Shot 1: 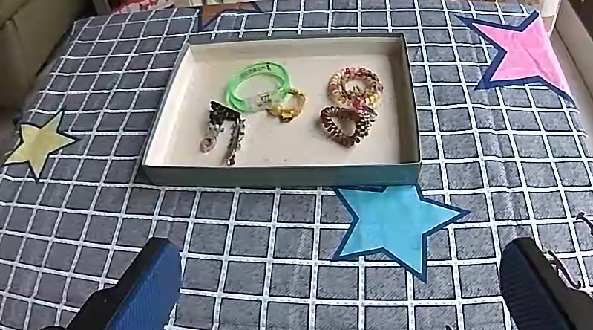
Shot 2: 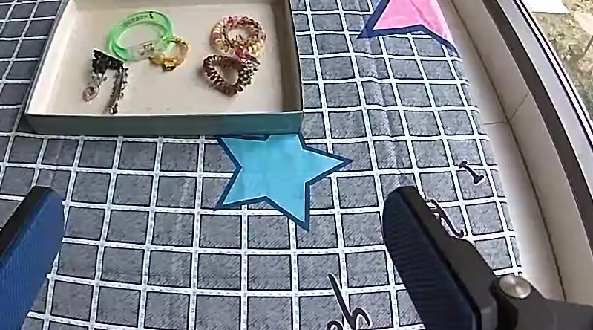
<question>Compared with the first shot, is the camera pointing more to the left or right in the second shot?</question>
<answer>right</answer>
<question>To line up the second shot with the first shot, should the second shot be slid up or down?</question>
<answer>down</answer>
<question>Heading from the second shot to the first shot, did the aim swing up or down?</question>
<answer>up</answer>
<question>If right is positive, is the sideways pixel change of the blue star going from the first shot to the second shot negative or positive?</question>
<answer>negative</answer>
